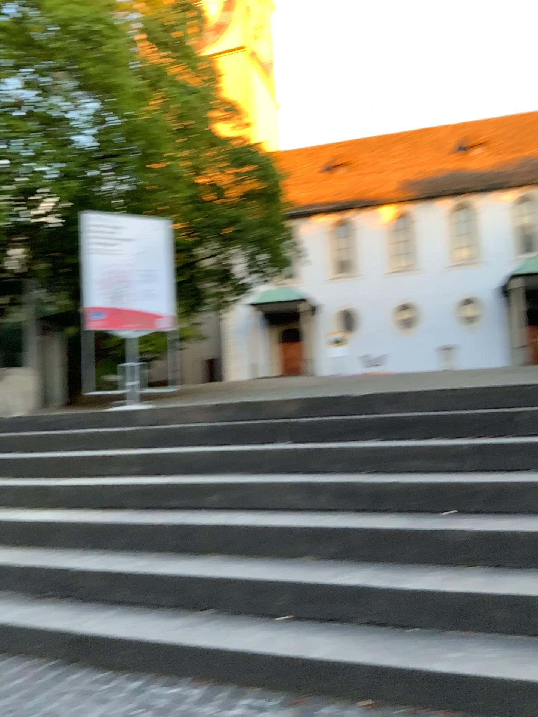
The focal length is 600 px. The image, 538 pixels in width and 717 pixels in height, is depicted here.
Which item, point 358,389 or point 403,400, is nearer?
point 403,400

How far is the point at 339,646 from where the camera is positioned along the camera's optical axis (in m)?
2.07

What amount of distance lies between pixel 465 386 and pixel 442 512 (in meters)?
1.38

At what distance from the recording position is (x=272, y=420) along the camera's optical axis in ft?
13.0

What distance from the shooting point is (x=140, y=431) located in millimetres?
4430

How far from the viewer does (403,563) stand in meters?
2.49

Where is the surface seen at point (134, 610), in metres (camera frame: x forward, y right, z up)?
(2.57, -0.57, -1.11)

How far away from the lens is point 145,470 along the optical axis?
3.86 meters

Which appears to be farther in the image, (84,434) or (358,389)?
(84,434)

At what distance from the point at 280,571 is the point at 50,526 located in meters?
1.49

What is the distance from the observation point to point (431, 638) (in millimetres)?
2080

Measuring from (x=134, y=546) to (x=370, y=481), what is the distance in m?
1.23

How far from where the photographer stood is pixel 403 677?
1942 mm

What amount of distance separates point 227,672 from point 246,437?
1.77 meters

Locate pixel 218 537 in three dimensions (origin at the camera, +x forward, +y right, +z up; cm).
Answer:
(294, -24, -92)

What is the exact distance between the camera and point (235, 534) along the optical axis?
9.61 feet

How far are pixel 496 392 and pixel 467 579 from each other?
1787 mm

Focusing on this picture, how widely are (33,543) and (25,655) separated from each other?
83cm

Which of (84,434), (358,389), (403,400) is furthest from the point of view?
(84,434)

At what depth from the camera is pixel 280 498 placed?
10.6 ft

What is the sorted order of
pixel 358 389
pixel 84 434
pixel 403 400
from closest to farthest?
pixel 403 400 → pixel 358 389 → pixel 84 434

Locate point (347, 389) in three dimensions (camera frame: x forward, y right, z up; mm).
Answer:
(4273, 567, -275)
